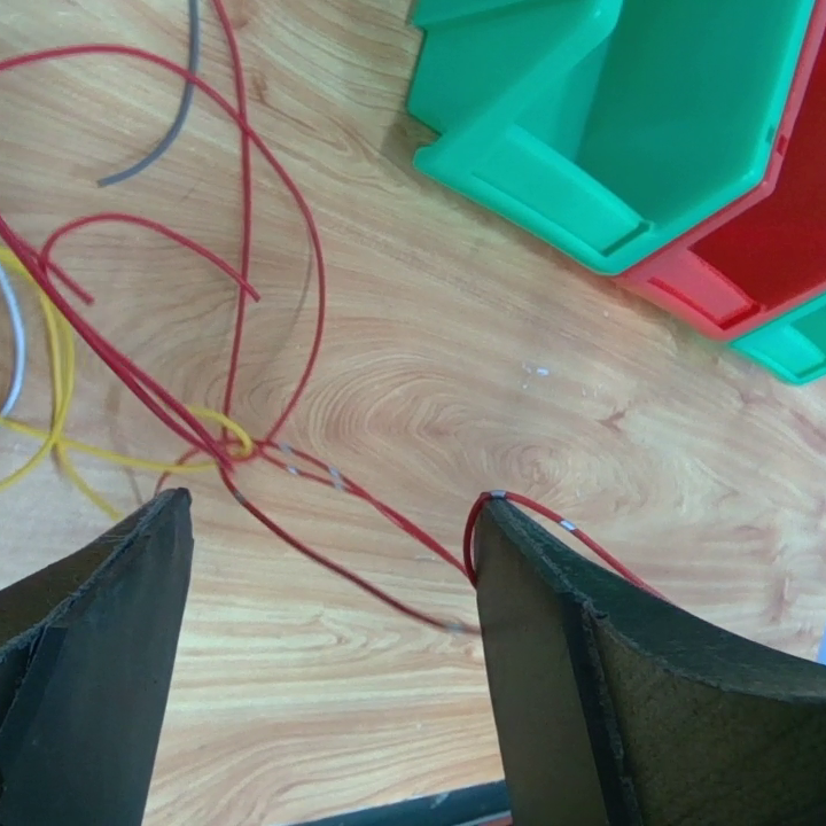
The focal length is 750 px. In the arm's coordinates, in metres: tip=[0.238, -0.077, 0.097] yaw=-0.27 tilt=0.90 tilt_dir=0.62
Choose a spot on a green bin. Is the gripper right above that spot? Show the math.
Green bin: pixel (600, 104)
Going straight down, the gripper lands at: (134, 426)
Gap right in the image ≈ 0.212 m
Gap up in the image ≈ 0.114 m
Image right, in the arm's axes = (cos(yaw), sin(yaw)) = (cos(-0.27), sin(-0.27)) = (0.964, -0.267)
Image up, in the arm's axes = (-sin(yaw), cos(yaw)) = (0.267, 0.964)
Move = gap right × image right + gap up × image up = 0.212 × (0.964, -0.267) + 0.114 × (0.267, 0.964) = (0.235, 0.053) m
New position = tip + move = (0.238, -0.077) + (0.235, 0.053) = (0.473, -0.024) m
Length of the move = √(0.235² + 0.053²) = 0.241 m
Lined up (within 0.02 m)? 0.241 ≥ 0.02, so no
